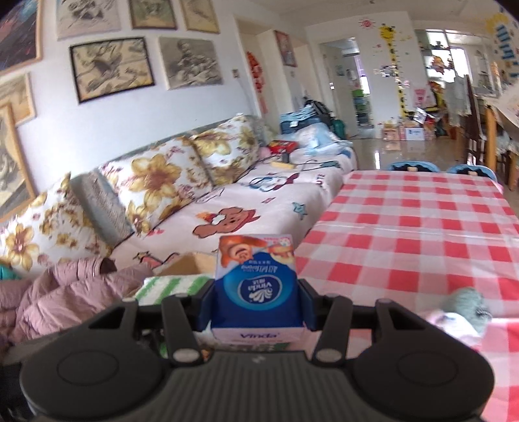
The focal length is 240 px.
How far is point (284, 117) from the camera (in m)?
1.840
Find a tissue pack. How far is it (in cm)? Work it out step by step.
Pixel: (256, 306)
Endpoints: (214, 290), (297, 288)
Size in the image = √((297 − 214)² + (290 − 288)²) = 83 px
True size ≈ 4.1 cm
Depth = focal length × true size / size in the image = 240 × 4.1 / 83 = 11.9 cm
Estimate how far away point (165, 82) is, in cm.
124.4
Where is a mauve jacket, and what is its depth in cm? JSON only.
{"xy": [69, 293], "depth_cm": 43.9}
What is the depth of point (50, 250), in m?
0.610
